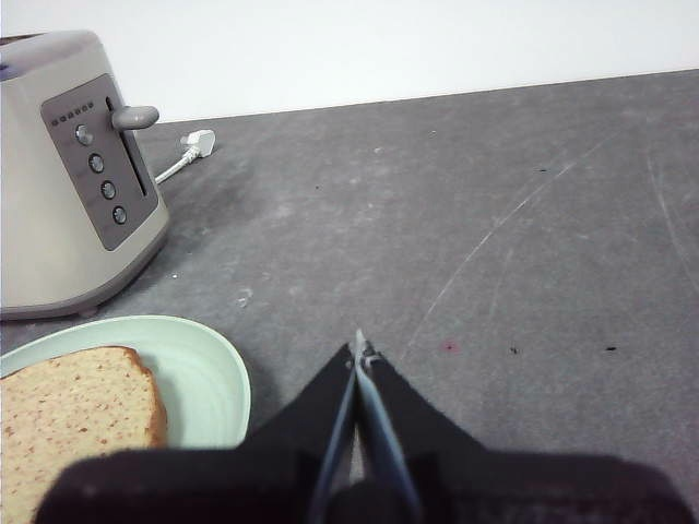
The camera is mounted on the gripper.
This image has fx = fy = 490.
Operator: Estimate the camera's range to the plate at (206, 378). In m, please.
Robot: About 0.295 metres
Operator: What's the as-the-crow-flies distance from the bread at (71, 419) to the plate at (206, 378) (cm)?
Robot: About 7.1 centimetres
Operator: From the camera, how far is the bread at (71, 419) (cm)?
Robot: About 26.1 centimetres
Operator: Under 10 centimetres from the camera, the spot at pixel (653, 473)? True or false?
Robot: True
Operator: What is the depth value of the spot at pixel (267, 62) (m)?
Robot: About 0.755 metres
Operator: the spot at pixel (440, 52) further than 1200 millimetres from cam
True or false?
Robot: False
